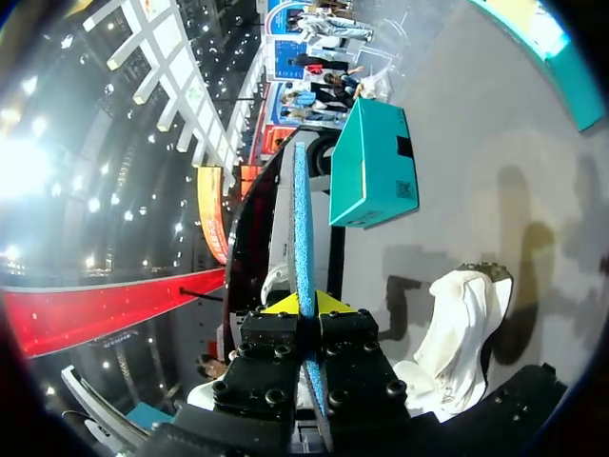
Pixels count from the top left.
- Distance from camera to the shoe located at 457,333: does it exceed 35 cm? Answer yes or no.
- No.
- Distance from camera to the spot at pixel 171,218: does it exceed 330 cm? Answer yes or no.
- Yes.
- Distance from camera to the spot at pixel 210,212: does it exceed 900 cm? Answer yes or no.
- No.
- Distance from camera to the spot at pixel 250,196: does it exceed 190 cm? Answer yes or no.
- Yes.
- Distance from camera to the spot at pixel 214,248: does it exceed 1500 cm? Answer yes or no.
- No.
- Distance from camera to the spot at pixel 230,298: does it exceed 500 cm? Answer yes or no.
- No.
